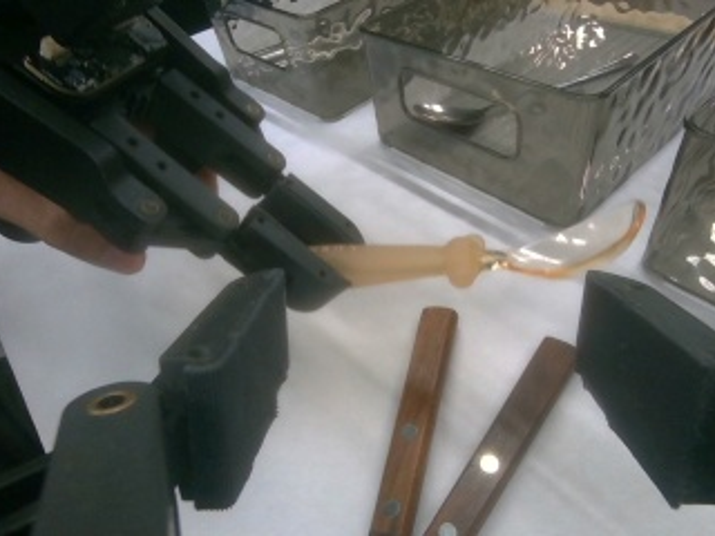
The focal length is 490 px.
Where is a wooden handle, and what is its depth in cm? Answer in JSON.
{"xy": [407, 461], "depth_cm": 16.9}
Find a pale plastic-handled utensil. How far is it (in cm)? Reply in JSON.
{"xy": [588, 244], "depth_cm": 24.5}
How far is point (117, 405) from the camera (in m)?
0.066
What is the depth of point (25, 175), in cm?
13.3
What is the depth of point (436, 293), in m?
0.236
